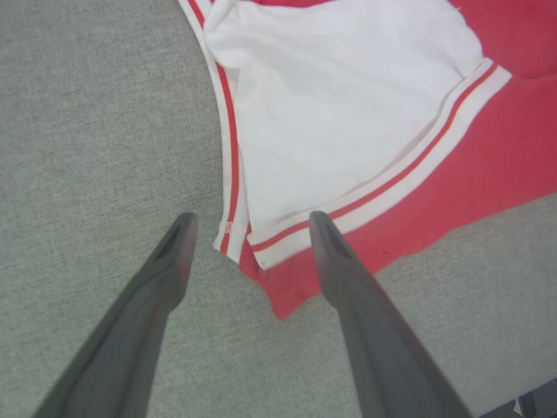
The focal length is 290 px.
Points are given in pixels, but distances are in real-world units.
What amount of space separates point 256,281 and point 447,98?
14.8 cm

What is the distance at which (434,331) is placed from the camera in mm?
174

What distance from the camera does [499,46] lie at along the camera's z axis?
0.17 meters

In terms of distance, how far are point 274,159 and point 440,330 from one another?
14.3 cm

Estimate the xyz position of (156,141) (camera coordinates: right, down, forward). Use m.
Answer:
(-0.064, -0.035, 0.145)

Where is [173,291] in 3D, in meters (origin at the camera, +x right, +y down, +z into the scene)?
(-0.030, 0.023, 0.079)

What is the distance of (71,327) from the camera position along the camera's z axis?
0.453 feet

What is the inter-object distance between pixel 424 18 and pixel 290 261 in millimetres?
157

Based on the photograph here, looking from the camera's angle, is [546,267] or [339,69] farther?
[546,267]

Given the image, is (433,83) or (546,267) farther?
(546,267)

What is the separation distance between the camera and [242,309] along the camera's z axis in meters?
0.15

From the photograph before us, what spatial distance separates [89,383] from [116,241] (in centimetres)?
10.3

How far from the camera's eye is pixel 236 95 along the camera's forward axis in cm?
14.6

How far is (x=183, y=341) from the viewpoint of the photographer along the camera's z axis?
14.8cm

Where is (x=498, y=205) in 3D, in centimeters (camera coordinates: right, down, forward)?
(13.2, -0.2, 17.2)

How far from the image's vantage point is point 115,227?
14.1 cm

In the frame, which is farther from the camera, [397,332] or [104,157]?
[104,157]

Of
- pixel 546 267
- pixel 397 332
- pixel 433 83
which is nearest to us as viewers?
pixel 397 332

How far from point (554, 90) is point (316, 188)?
167mm

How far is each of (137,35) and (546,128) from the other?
24.8 centimetres

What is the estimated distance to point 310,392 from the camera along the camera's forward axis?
0.16 meters

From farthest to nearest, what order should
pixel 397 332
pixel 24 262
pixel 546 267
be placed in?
pixel 546 267 > pixel 24 262 > pixel 397 332

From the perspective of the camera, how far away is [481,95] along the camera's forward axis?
164 millimetres
